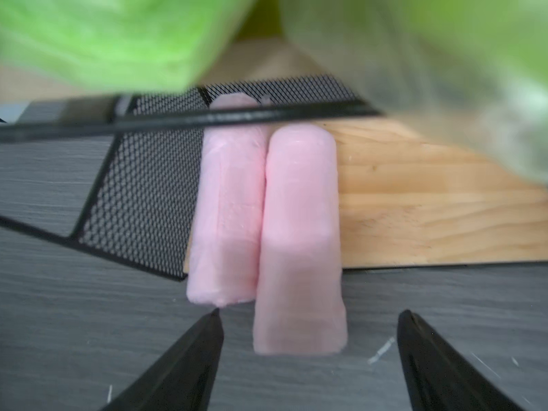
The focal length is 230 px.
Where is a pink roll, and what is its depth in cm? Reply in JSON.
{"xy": [300, 324], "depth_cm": 11.5}
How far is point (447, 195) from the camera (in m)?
0.18
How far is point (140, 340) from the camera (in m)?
0.17
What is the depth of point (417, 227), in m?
0.17
